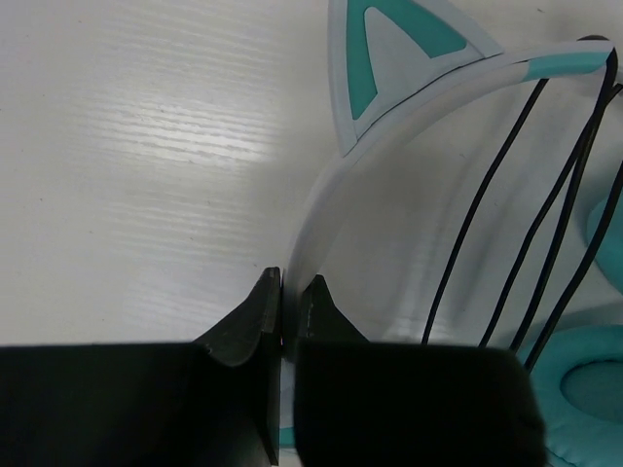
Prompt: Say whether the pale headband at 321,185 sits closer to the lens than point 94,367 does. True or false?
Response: false

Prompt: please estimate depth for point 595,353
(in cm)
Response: The depth is 16.9 cm.

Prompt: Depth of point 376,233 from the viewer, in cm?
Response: Its depth is about 18.3 cm.

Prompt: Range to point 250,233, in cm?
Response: That's 18.2 cm.

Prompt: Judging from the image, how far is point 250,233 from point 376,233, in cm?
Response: Approximately 6.0 cm.

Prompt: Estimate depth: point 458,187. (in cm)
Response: I'd estimate 17.6 cm.

